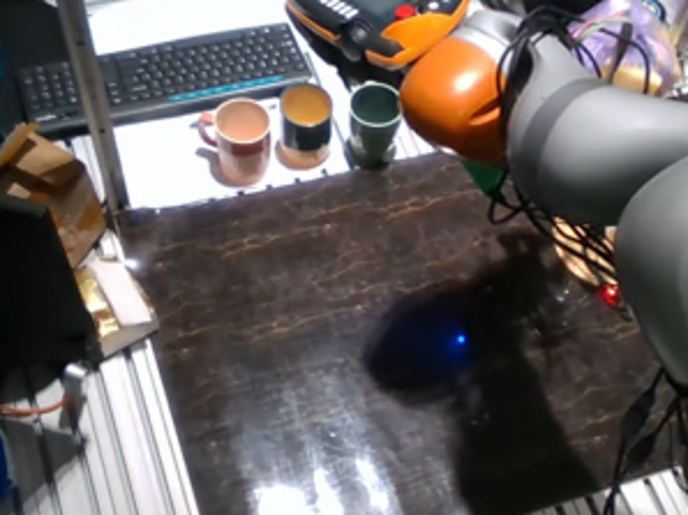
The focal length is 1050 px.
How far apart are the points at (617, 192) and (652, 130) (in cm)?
6.3
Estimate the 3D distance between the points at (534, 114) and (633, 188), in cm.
12.1
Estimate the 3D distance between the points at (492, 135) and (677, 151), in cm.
26.5
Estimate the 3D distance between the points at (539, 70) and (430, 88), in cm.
12.5
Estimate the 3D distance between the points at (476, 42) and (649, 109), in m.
0.252
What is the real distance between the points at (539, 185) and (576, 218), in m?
0.046
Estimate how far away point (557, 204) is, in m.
0.985
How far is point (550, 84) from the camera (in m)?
1.000
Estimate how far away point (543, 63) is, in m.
1.035
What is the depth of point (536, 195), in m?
1.005
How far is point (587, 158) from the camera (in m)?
0.946
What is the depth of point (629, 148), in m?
0.934
